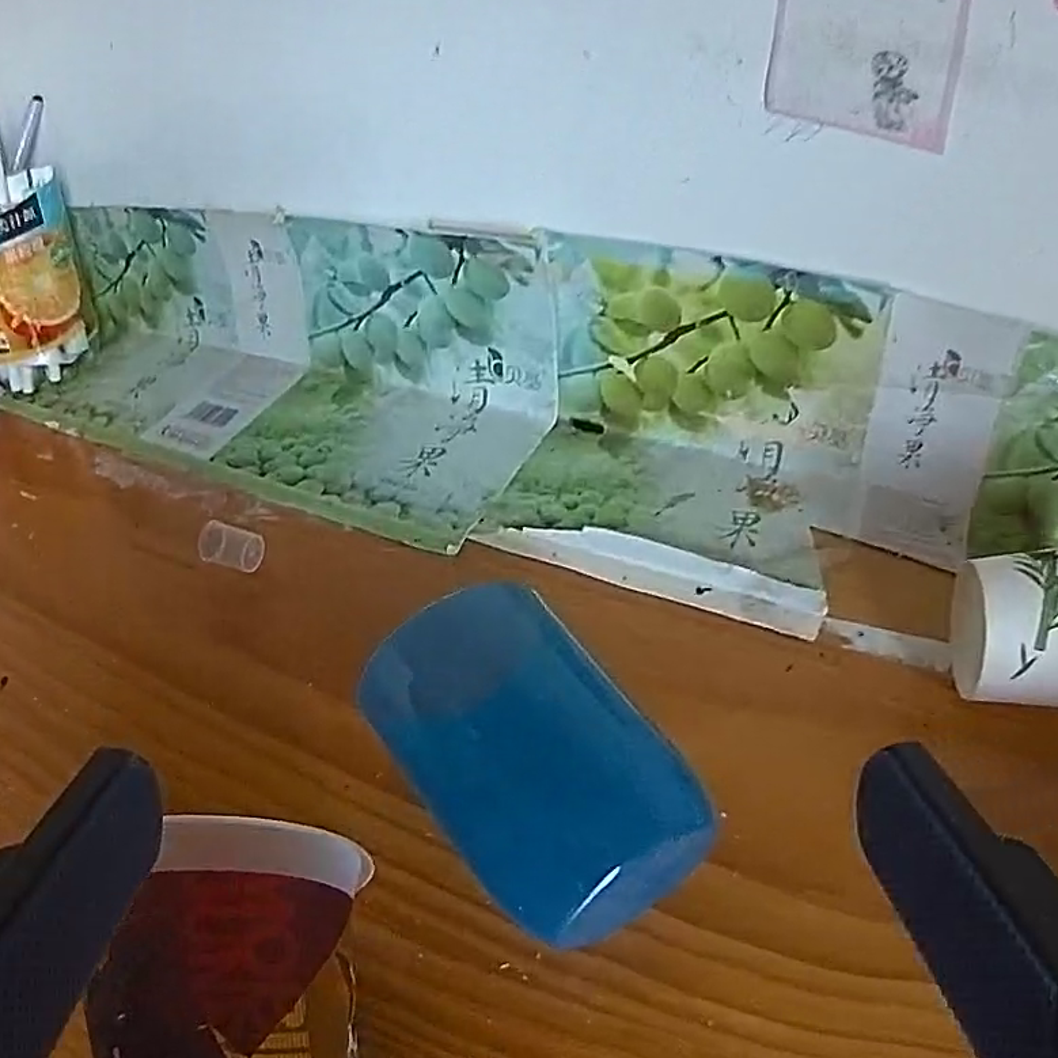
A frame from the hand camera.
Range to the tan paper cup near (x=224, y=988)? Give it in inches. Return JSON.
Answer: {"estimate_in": 6.0}
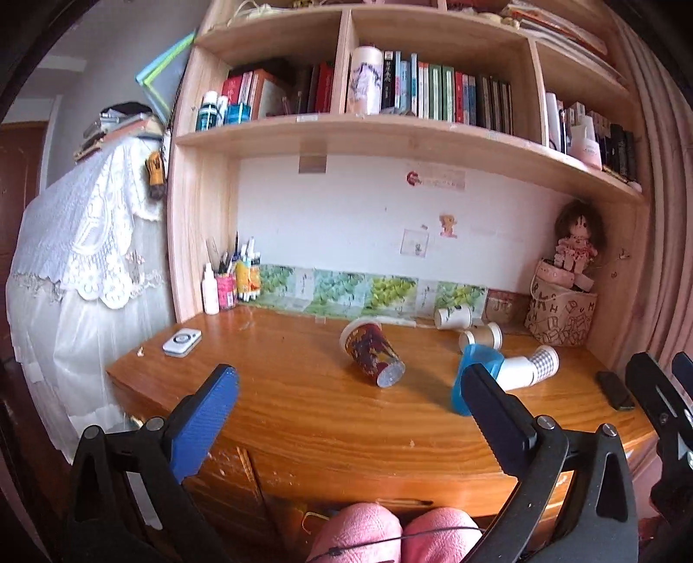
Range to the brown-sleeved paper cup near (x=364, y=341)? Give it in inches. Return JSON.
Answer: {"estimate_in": 17.8}
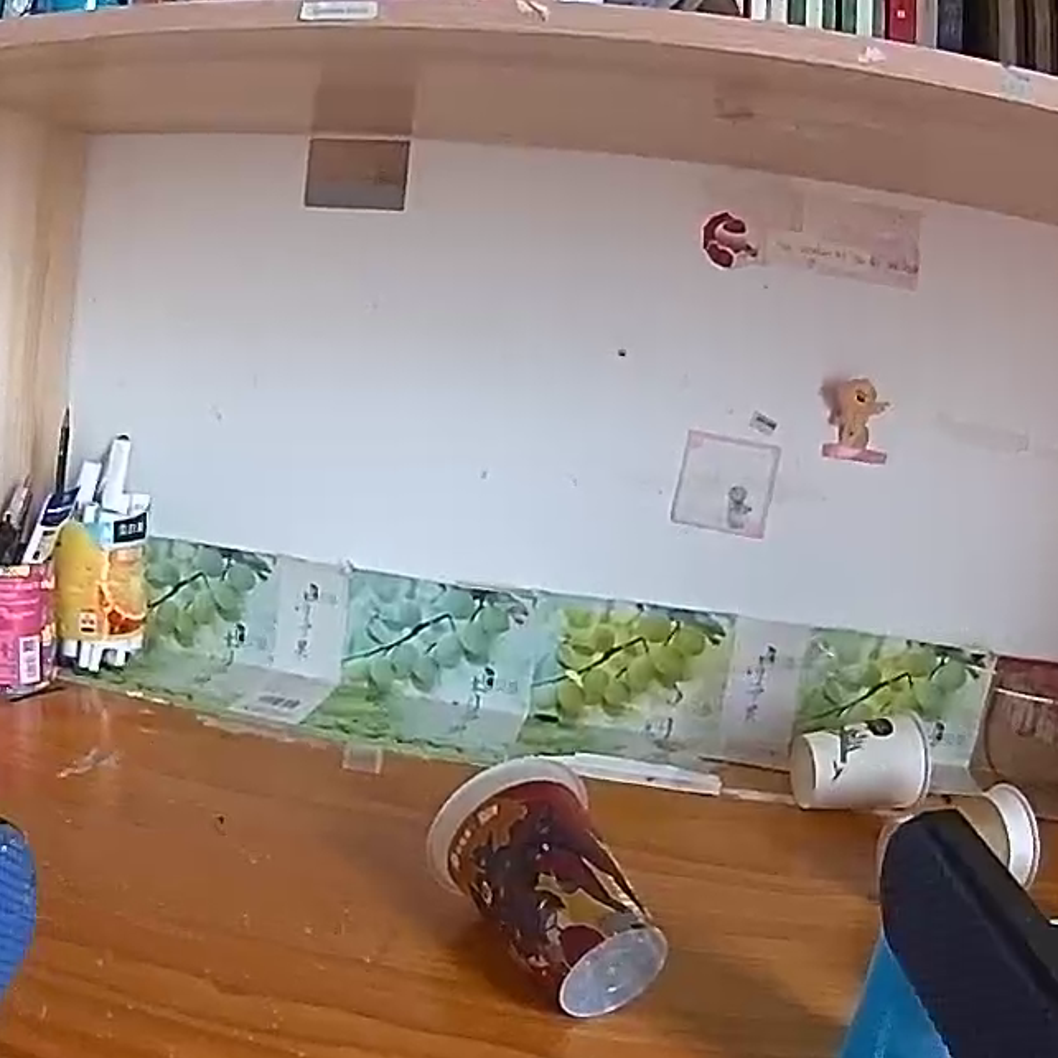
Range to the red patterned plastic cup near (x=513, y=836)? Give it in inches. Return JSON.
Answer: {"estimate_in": 18.1}
